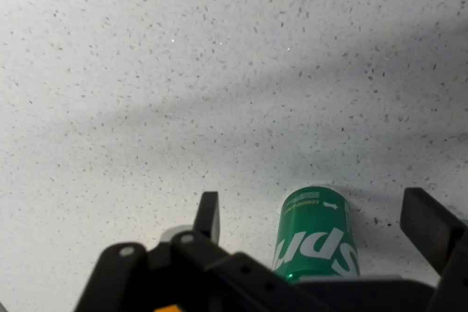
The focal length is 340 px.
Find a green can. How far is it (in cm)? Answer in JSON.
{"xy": [316, 248], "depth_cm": 19.5}
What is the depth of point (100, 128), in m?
0.27
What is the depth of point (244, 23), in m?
0.21
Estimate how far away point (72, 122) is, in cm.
27.1
